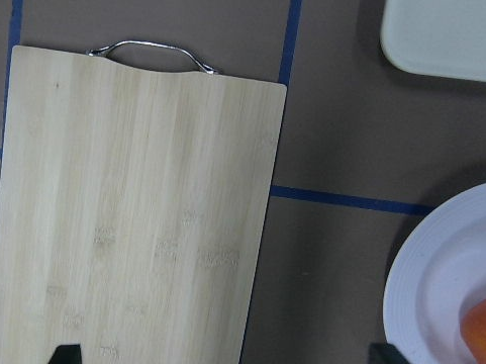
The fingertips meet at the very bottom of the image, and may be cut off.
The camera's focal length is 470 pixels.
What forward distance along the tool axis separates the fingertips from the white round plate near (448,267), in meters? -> Estimated 0.251m.
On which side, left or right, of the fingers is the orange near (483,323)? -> Right, judging by the image.
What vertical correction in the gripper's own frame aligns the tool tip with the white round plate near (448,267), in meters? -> Go 0.040m down.
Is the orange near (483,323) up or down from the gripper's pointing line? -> Move down.
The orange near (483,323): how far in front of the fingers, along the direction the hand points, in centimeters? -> Looks like 24.2cm.
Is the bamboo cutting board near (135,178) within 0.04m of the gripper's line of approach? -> no
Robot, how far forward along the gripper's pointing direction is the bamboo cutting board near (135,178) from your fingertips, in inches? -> Close to 10.3in.
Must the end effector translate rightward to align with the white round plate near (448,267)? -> yes
